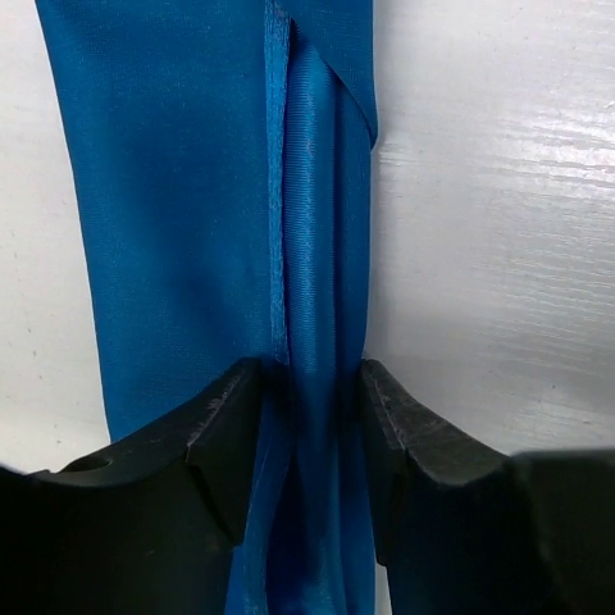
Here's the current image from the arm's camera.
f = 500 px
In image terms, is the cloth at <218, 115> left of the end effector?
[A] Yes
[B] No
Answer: A
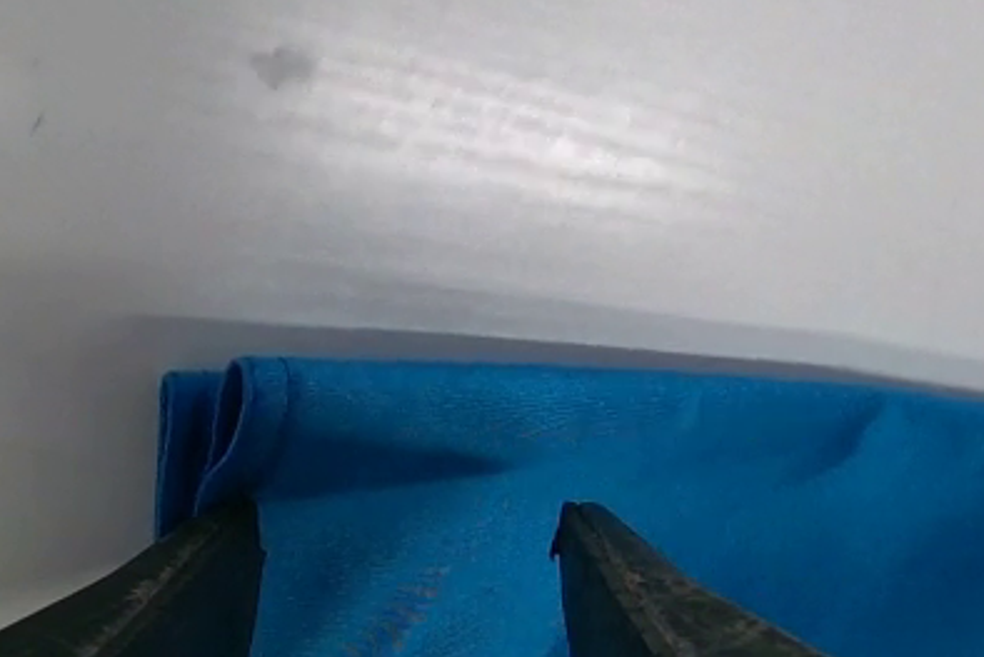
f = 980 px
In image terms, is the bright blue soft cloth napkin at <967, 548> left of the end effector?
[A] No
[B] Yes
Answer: A
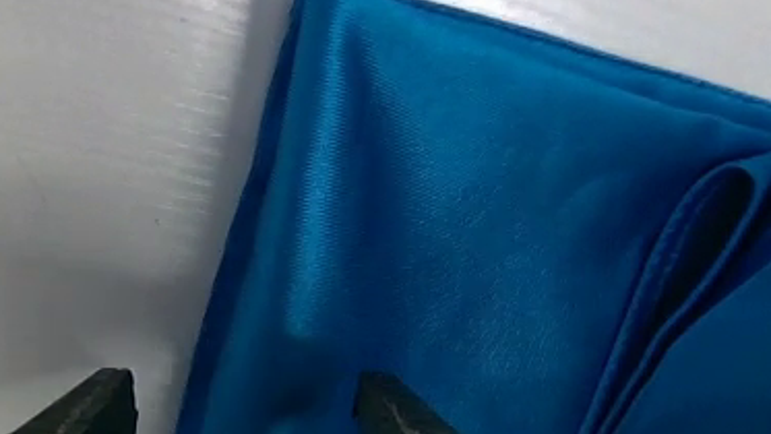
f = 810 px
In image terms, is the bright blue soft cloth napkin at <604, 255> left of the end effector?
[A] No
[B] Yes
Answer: A
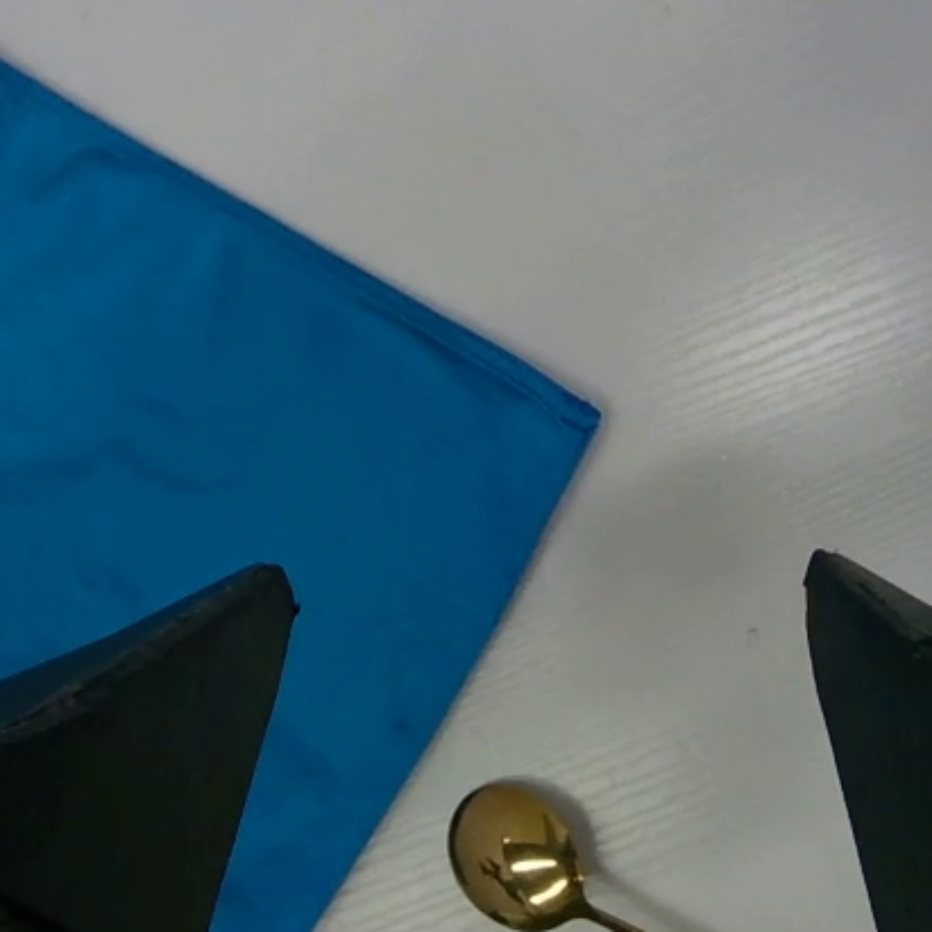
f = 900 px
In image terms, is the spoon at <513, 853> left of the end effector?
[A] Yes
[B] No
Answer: A
